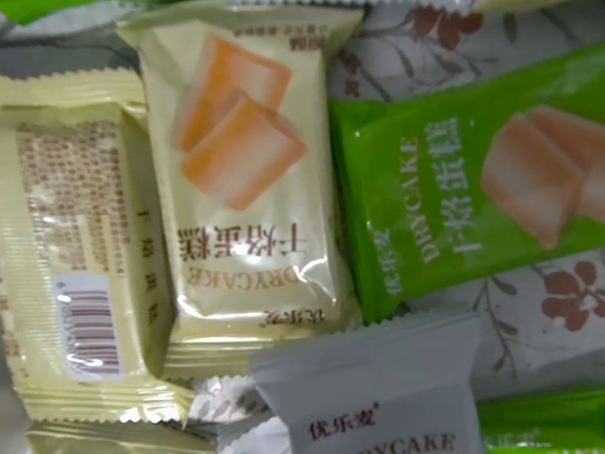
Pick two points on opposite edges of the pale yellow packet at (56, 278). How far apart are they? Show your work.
True span: about 8.2 cm
Opposite edges: (25, 80), (78, 419)
Span in the image = sqrt((78 - 25)^2 + (419 - 80)^2) = 343 px
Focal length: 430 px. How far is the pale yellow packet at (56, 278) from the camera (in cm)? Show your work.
Depth = focal length * true span / span in the image = 430 * 8.2 / 343 = 10.3 cm
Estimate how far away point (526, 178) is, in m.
0.098
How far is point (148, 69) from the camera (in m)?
0.093
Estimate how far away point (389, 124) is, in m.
0.096
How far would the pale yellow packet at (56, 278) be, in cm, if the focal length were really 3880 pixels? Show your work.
Depth = focal length * true span / span in the image = 3880 * 8.2 / 343 = 92.8 cm
